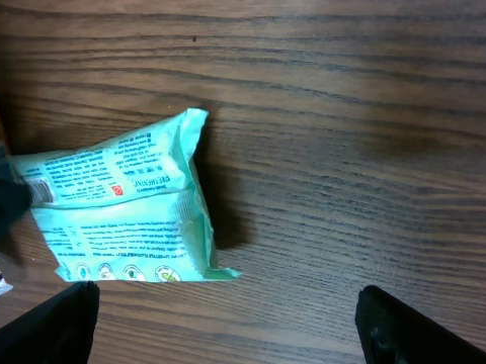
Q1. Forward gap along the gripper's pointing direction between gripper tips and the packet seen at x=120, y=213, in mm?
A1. Along where the gripper points, the separation between its tips and the packet seen at x=120, y=213 is 58 mm.

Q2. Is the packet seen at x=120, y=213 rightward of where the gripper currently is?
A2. No.

